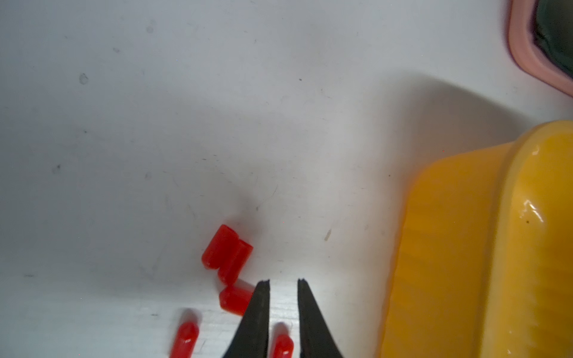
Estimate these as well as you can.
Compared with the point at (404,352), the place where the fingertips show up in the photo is higher.
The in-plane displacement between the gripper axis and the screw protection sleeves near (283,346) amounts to 0.0cm to the left and 5.1cm down.
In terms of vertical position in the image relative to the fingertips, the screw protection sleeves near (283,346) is further down.
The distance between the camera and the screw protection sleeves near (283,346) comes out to 11.9cm.
